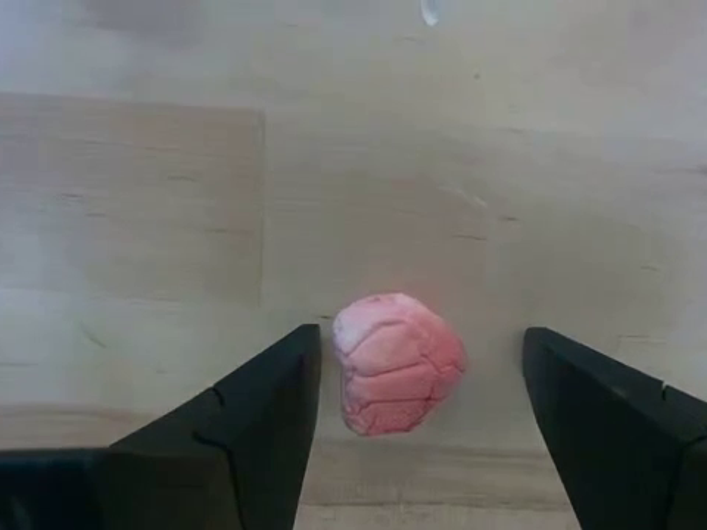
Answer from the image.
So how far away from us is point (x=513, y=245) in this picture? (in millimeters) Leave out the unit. 108
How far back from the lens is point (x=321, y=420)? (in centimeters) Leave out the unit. 11.9
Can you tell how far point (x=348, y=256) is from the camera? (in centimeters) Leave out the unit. 11.1
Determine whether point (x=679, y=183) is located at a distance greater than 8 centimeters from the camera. yes
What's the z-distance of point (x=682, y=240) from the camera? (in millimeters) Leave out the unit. 104
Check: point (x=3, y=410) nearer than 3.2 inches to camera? no
